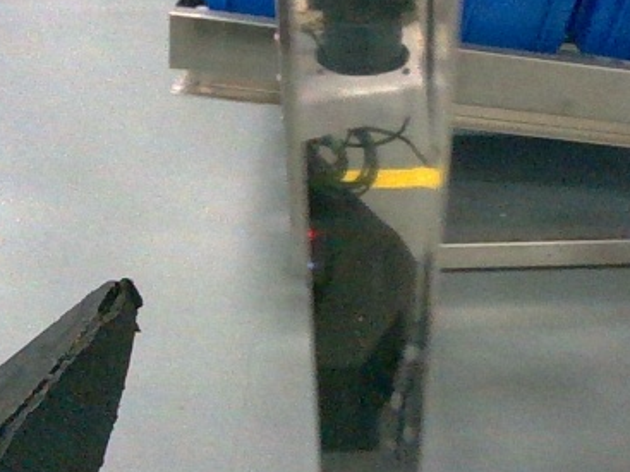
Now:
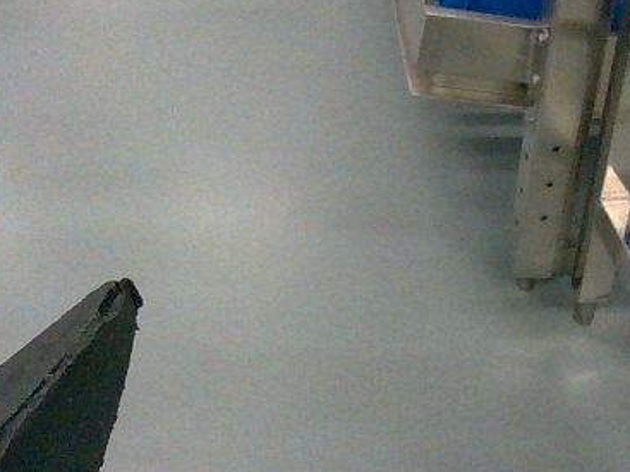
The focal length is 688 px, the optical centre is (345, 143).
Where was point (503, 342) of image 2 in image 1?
[271, 338]
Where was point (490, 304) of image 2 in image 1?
[271, 301]
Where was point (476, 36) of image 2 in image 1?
[225, 36]
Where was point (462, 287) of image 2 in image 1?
[251, 284]
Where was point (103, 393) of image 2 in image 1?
on the gripper
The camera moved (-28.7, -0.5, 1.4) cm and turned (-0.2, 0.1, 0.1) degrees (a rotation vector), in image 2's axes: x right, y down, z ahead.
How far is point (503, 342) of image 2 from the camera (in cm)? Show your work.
Same point in image 1: (271, 338)
Lens distortion: small
Without the rotation = (271, 338) rotated by (0.2, -0.1, -0.1) degrees = (270, 336)
Parallax in x = 270 − 503 = -233 px
Pixels from centre = 270 − 345 = -75 px
Depth = (focal length × move right − pixels from centre × move ahead) / parallax = (688 × (-28.7) − (-75) × 1.4) / (-233) = (-19745.6 − (-105)) / (-233) = -19640.6 / (-233) = 84.3 cm
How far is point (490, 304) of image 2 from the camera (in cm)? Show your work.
Same point in image 1: (271, 301)
Lens distortion: small
Without the rotation = (271, 301) rotated by (0.2, -0.1, -0.1) degrees = (270, 299)
Parallax in x = 270 − 490 = -220 px
Pixels from centre = 270 − 345 = -75 px
Depth = (focal length × move right − pixels from centre × move ahead) / parallax = (688 × (-28.7) − (-75) × 1.4) / (-220) = (-19745.6 − (-105)) / (-220) = -19640.6 / (-220) = 89.3 cm
